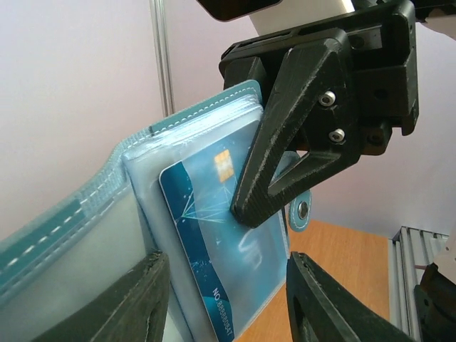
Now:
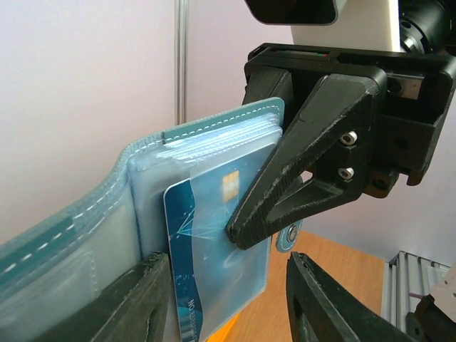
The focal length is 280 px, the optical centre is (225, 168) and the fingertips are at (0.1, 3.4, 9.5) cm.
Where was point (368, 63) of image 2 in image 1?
[326, 28]
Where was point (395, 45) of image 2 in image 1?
[347, 6]
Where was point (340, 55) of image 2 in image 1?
[301, 30]
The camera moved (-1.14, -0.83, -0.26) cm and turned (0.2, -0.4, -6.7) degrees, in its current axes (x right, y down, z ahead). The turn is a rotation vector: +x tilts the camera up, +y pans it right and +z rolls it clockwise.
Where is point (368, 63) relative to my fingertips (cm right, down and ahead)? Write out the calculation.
Match in image 1: (326, 28)
Lens distortion: small
With the camera's turn undone = (326, 28) rotated by (-0.2, 0.4, 6.7) degrees = (344, 42)
Parallax in x = 344 − 368 = -24 px
Pixels from centre = 344 − 225 = 119 px
Depth = (focal length × move right − pixels from centre × move ahead) / parallax = (280 × (-1.14) − 119 × (-0.26)) / (-24) = (-319.2 − (-30.94)) / (-24) = -288.26 / (-24) = 12.0 cm
Right of the camera = (x − centre x) × depth / focal length = (368 − 225) × 12.0 / 280 = 6.1 cm
Down from the camera = (y − centre y) × depth / focal length = (63 − 168) × 12.0 / 280 = -4.5 cm
Offset = (right, down, depth) − fingertips = (6.1, -4.5, 12.0) − (0.1, 3.4, 9.5) = (6.0, -7.9, 2.5) cm
Would closing now pinch that exact spot? no
